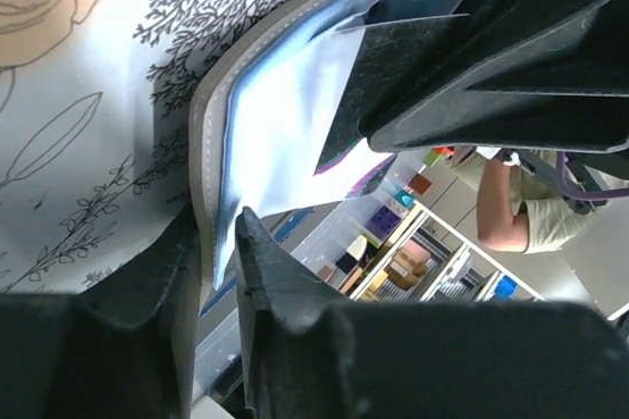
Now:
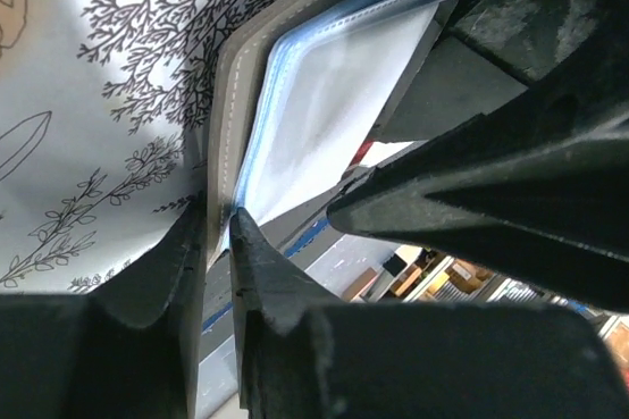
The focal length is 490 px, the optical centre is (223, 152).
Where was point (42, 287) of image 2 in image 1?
[60, 281]
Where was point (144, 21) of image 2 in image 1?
[192, 3]
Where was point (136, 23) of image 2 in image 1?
[186, 5]
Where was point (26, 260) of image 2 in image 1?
[53, 251]
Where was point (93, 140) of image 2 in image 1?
[131, 124]
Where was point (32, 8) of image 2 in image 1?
out of view
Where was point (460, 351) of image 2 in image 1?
on the gripper
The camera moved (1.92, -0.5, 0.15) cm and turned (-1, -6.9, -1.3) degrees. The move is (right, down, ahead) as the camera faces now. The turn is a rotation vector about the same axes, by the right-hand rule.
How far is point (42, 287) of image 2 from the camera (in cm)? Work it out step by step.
In image 1: (60, 281)
Lens distortion: small
Corrected for the turn = (60, 281) rotated by (1, 6.9, 1.3) degrees = (121, 265)
Disparity in x = 121 - 42 = 79 px
Pixels from centre = 121 - 223 = -102 px
Depth = (focal length * move right - pixels from centre * move ahead) / disparity = (490 * 1.92 - (-102) * 0.15) / 79 = (940.8 - (-15.3)) / 79 = 956.1 / 79 = 12.1 cm
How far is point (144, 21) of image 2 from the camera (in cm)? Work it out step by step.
In image 1: (192, 3)
Lens distortion: small
Corrected for the turn = (192, 3) rotated by (1, 6.9, 1.3) degrees = (255, -6)
Disparity in x = 255 - 144 = 111 px
Pixels from centre = 255 - 223 = 32 px
Depth = (focal length * move right - pixels from centre * move ahead) / disparity = (490 * 1.92 - 32 * 0.15) / 111 = (940.8 - 4.8) / 111 = 936 / 111 = 8.4 cm
